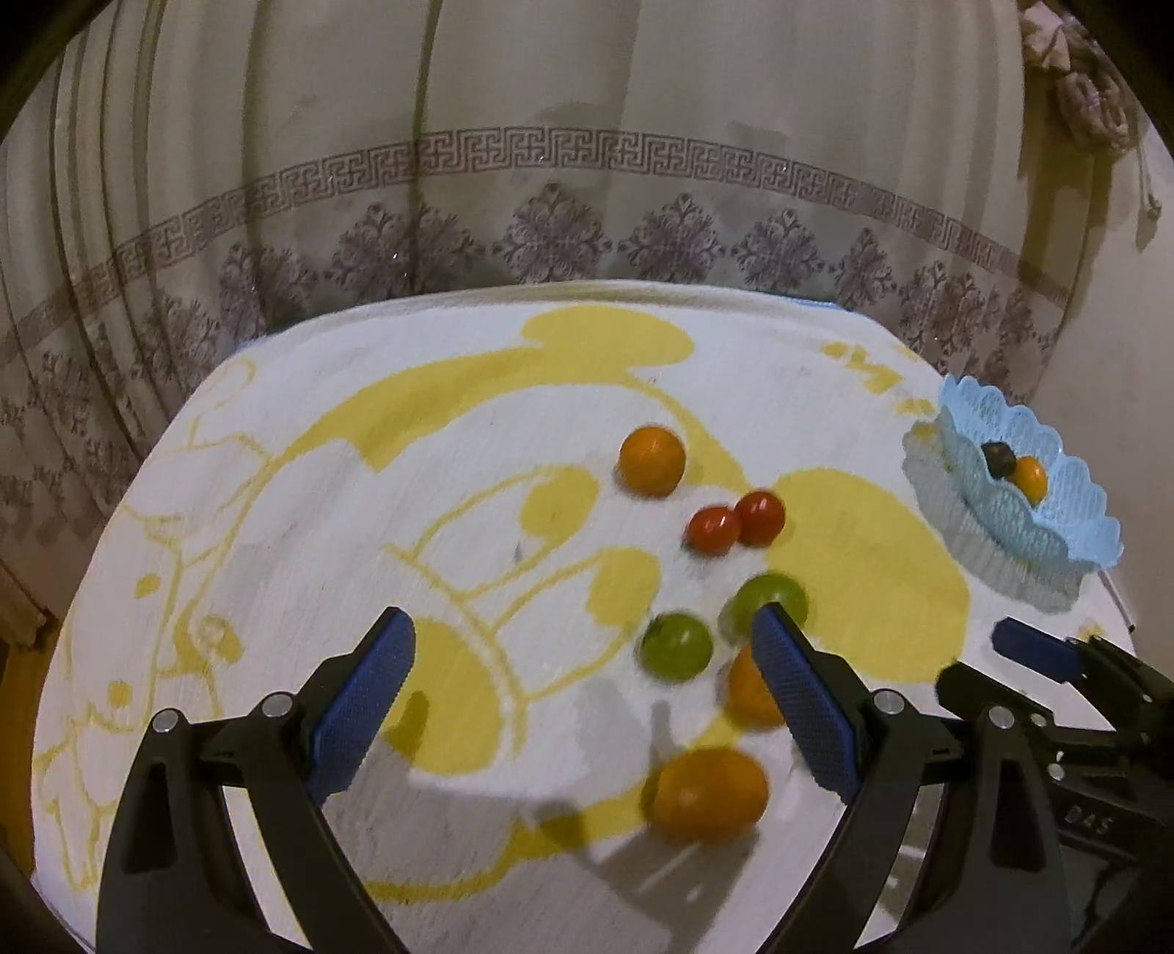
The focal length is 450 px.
### Quick check: width of the orange fruit near (x=650, y=468)? [m] Digits only.
0.038

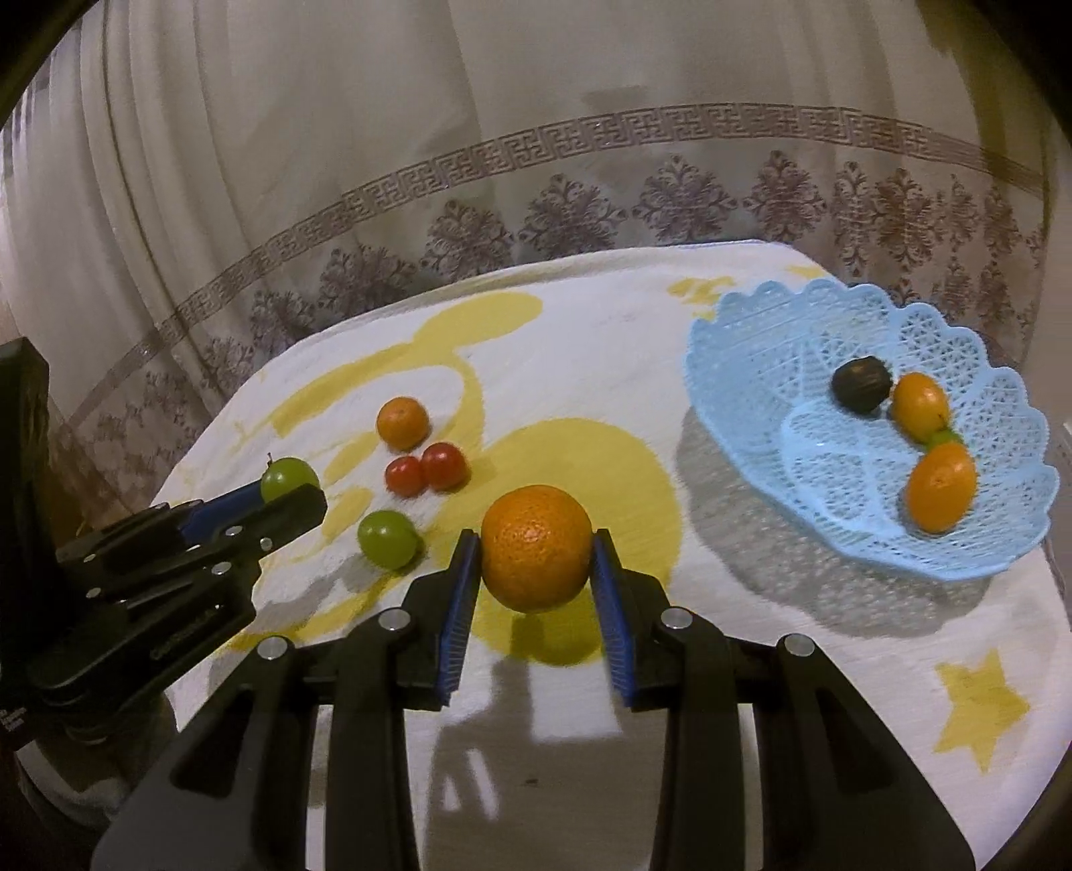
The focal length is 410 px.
### Quick check: width of the orange near (x=534, y=530)? [m] Digits only.
0.030

